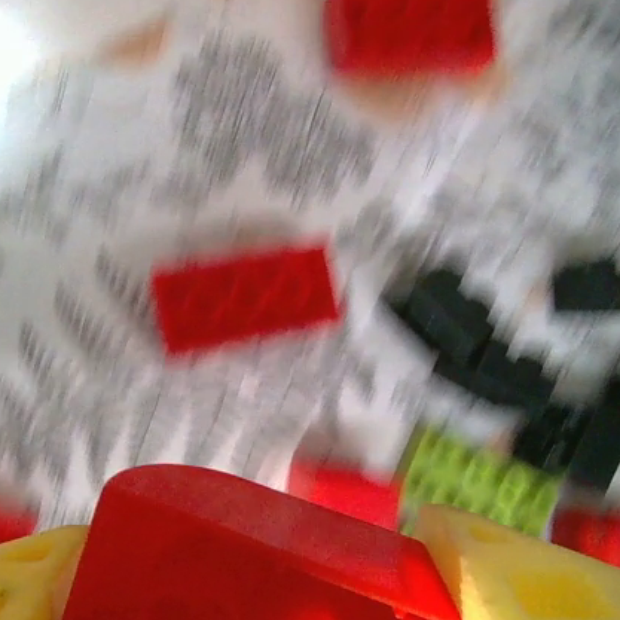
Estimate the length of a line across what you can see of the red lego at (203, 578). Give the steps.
True size ≈ 4.5 cm
Edges: (75, 578), (440, 578)
Apparent size = 440 − 75 = 365 px
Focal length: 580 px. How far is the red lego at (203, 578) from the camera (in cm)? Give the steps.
Distance from the camera = focal length × true size / apparent size = 580 × 4.5 / 365 = 7.2 cm
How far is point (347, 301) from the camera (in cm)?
23.0
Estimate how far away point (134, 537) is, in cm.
7.0
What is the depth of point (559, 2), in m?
0.257
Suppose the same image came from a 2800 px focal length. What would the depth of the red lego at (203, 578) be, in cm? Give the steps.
Distance from the camera = focal length × true size / apparent size = 2800 × 4.5 / 365 = 34.5 cm
